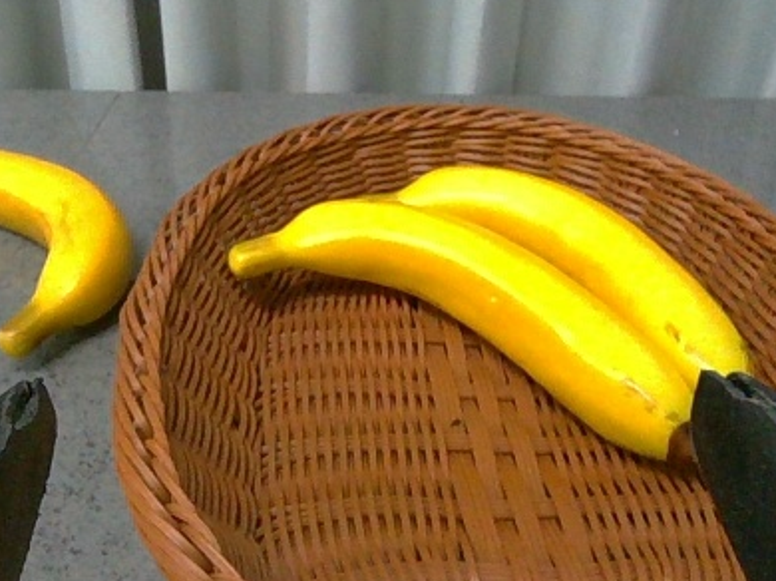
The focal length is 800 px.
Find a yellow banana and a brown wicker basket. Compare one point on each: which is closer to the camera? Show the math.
Yellow banana: at (538, 213), depth ≈ 36.7 cm
Brown wicker basket: at (371, 506), depth ≈ 27.3 cm
Compare the depths: 27.3 < 36.7
Closer to the camera: brown wicker basket
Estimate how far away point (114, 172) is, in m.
0.514
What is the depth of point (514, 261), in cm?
33.3
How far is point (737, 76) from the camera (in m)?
0.654
